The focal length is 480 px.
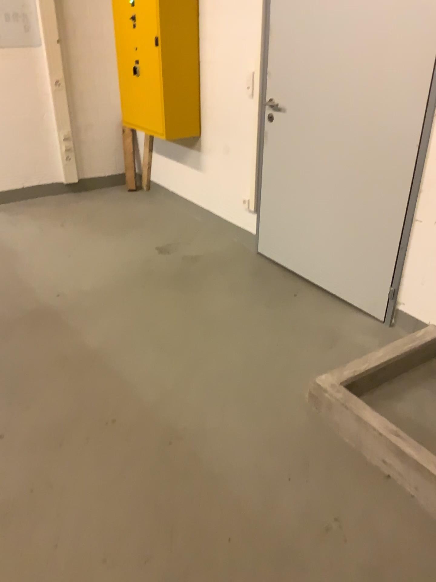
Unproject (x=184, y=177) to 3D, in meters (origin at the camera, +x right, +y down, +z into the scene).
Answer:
(-0.28, -0.91, 4.11)

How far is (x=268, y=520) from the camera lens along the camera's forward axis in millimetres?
1588

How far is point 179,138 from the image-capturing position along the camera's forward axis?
3695 millimetres

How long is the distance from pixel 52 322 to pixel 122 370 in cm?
63

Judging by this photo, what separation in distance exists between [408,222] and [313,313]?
0.74 meters

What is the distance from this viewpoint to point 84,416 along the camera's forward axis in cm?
203

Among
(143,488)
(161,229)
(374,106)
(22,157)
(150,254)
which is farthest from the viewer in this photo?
(22,157)

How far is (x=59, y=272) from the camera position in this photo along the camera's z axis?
3.24 metres

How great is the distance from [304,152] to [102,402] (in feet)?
5.80

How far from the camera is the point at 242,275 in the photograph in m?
3.20

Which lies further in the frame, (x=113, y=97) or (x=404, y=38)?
(x=113, y=97)

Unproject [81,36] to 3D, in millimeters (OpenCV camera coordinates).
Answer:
(-1186, -2173, 4230)

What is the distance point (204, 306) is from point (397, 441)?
138 centimetres

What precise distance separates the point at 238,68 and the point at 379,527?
269 centimetres

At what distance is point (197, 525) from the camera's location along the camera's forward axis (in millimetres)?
1574

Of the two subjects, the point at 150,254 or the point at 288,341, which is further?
the point at 150,254

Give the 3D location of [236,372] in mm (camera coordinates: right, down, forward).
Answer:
(90, 415, 2277)

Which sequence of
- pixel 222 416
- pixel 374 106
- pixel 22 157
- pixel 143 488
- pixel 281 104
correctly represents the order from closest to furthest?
1. pixel 143 488
2. pixel 222 416
3. pixel 374 106
4. pixel 281 104
5. pixel 22 157

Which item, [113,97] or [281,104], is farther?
[113,97]

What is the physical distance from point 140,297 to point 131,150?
221 cm

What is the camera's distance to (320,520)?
1.59 meters

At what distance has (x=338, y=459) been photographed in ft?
5.96

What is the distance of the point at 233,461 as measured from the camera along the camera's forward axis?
1807 mm
